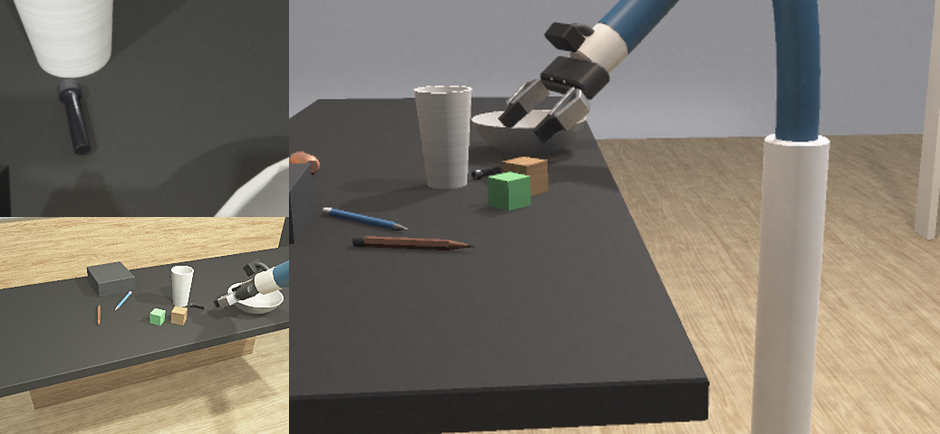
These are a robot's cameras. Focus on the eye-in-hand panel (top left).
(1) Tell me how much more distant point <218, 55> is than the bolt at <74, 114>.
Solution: 1.8 inches.
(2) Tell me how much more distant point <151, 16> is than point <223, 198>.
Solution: 3.6 inches.
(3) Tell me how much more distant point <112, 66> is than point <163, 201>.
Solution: 2.3 inches.
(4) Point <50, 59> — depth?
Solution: 8.2 inches.
